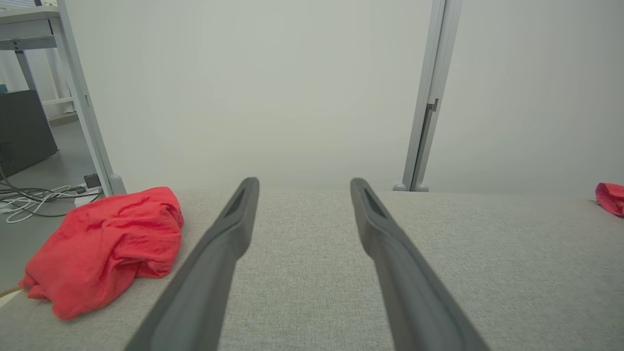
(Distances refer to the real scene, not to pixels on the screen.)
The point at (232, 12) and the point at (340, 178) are 21.5 inches apart.
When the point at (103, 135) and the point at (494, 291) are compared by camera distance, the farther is the point at (103, 135).
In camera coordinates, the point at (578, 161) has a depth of 27.0 inches.
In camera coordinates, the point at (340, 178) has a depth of 30.1 inches.
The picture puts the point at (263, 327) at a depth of 8.4 inches.
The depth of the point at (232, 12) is 23.6 inches.
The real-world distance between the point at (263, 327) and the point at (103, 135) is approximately 34.5 inches.
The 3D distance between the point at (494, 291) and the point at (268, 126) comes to 24.5 inches.
